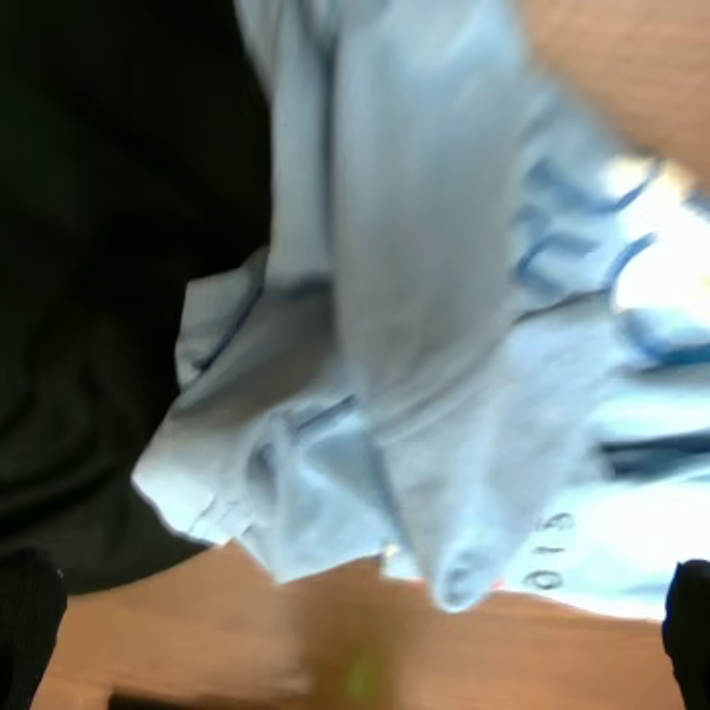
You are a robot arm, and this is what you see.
Where does the black garment @ (0,150) sit, left or right, with respect to the gripper? Tell me briefly. -> Left.
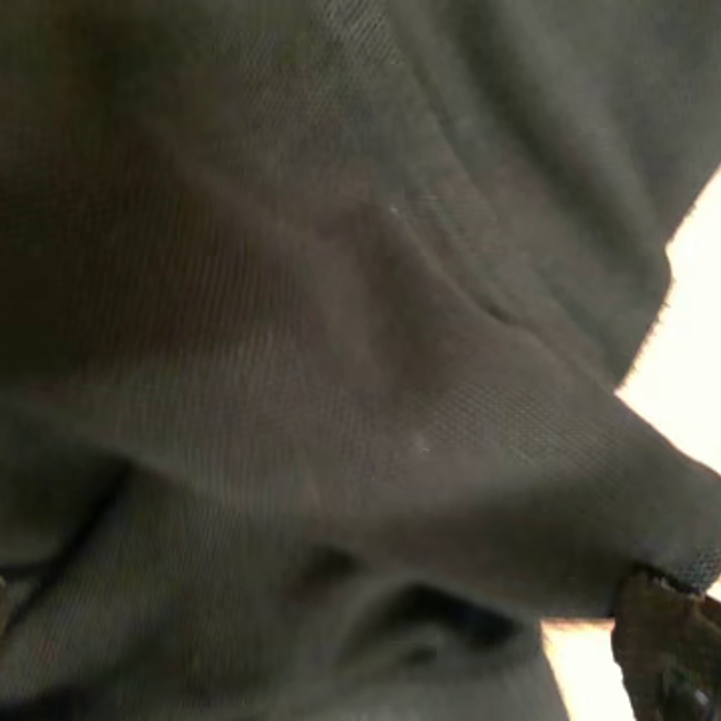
Where does the black garment @ (199,269) sit, left or right, with respect to the gripper? Tell me briefly. -> Left.
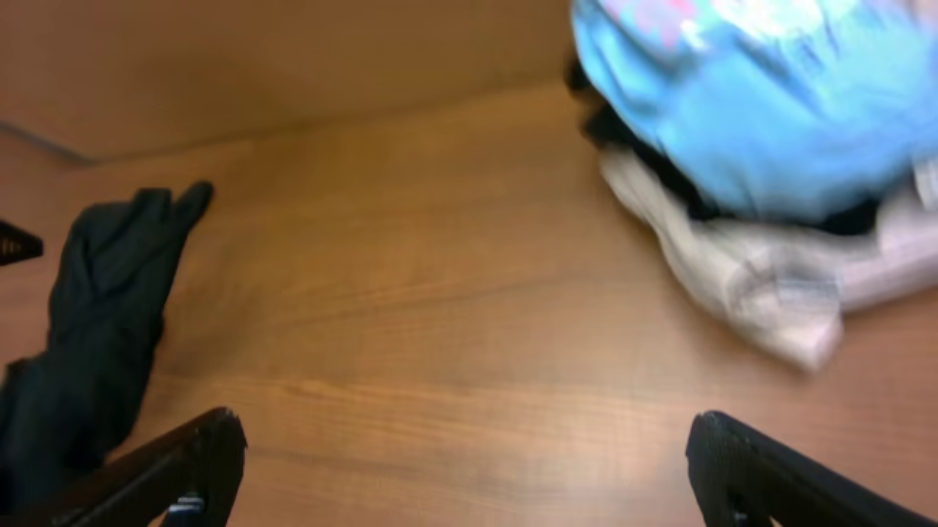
Where does the light blue cloth garment @ (783,97) sit, left or right, with respect to the gripper? Tell me briefly. -> Right.
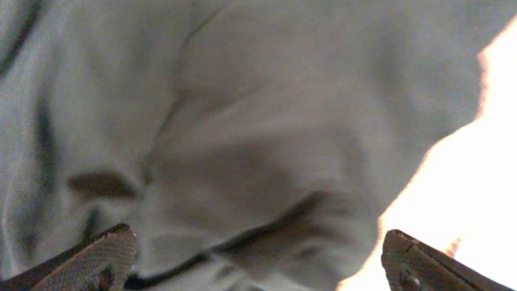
Where does the black garment @ (227,124) sit, left or right, with respect to the gripper? Tell me briefly. -> Left.
